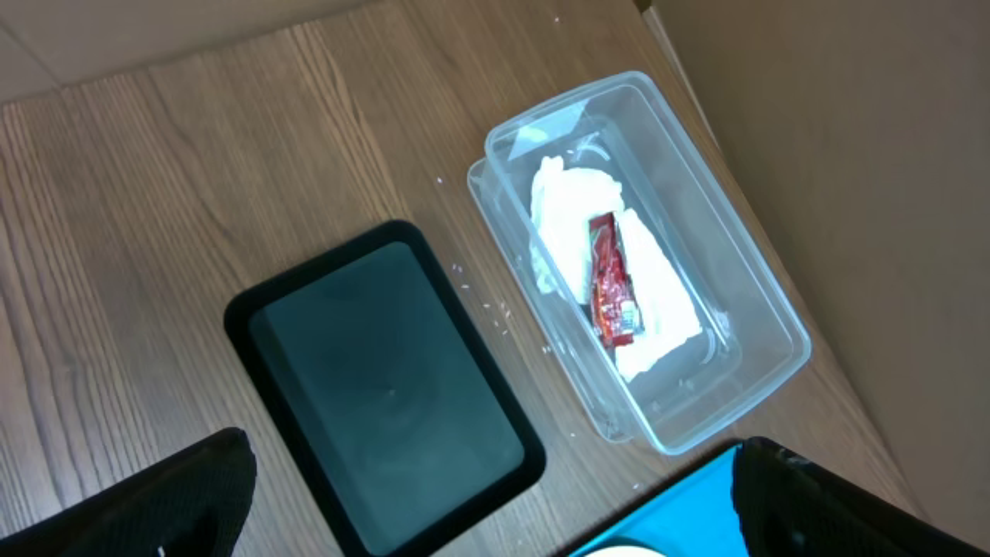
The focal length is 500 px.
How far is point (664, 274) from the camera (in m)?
0.53
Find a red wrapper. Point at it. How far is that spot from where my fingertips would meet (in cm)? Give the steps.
Where the fingertips would meet: at (491, 458), depth ≈ 9.5 cm
Red wrapper: at (616, 319), depth ≈ 49.8 cm
Ahead = object depth - fingertip depth = 49.8 - 9.5 = 40.3 cm
Right of the fingertips ≈ 12.0 cm
Down from the fingertips ≈ 0.5 cm
Distance = √(ahead² + right² + down²) = √(40.3² + 12.0² + 0.5²) = 42.1 cm
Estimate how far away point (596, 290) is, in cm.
49.8
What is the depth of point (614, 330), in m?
0.50
